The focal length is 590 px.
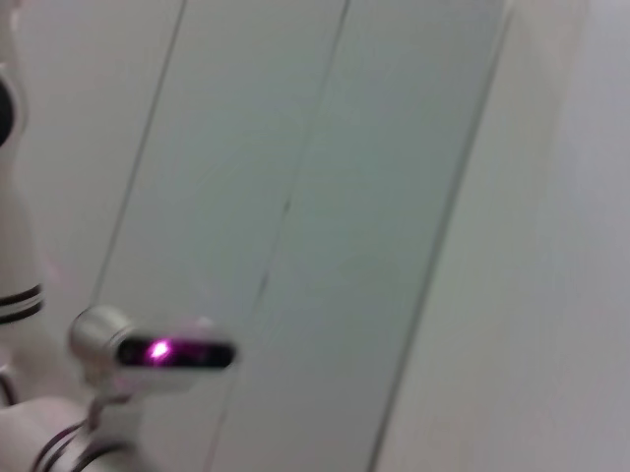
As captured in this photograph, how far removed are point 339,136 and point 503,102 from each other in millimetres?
328

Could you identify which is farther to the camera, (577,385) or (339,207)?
(339,207)

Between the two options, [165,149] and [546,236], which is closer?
[546,236]

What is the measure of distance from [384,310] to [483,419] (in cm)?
40.6

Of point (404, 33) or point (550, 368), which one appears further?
point (404, 33)

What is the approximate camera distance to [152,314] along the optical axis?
1241 millimetres

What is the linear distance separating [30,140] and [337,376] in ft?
2.59

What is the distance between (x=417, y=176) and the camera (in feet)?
4.07

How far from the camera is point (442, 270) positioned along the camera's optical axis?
1.18 meters

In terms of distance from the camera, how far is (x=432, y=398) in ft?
3.49

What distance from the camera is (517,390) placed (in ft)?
2.66

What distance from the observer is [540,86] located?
97.8 cm

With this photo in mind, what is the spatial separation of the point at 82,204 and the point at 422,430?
2.621 feet

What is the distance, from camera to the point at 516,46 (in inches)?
44.01

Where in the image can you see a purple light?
[158,350]

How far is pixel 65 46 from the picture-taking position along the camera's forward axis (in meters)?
1.20

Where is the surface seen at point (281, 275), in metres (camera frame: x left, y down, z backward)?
(0.085, 0.079, -1.244)

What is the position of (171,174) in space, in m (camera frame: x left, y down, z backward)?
(0.308, -0.131, -1.226)
